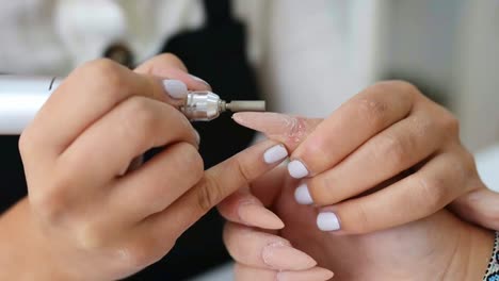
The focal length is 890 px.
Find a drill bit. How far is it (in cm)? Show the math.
Position in the image: (244, 105)
Endpoints: (221, 106), (264, 105)
Span in pixels = sqrt((264 - 221)^2 + (106 - 105)^2) = 43 px
Physical span ≈ 1.7 cm
Depth = focal length * physical span / span in pixels = 890 * 1.7 / 43 = 35.2 cm
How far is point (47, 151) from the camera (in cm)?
30.5
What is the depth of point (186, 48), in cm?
50.0
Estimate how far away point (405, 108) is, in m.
0.370
